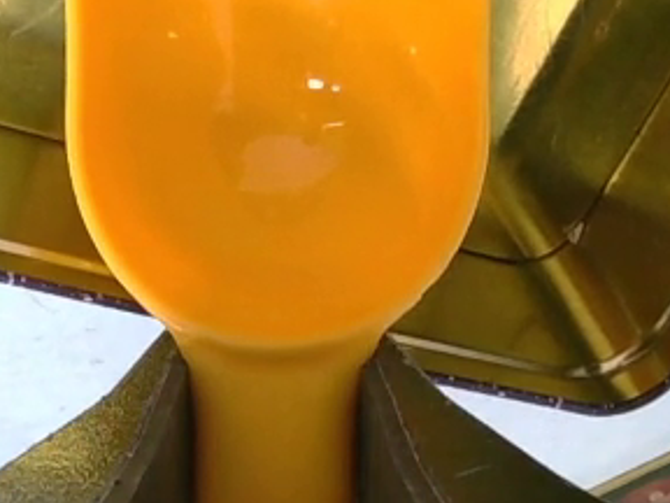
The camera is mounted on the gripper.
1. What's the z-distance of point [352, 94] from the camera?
12.8cm.
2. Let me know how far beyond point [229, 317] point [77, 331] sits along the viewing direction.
Just about 8.7cm.
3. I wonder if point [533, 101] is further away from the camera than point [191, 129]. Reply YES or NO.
YES
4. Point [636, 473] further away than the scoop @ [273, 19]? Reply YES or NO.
YES
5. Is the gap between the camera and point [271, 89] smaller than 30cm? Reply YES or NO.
YES
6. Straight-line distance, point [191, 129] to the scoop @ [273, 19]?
Somewhere around 1.9cm.
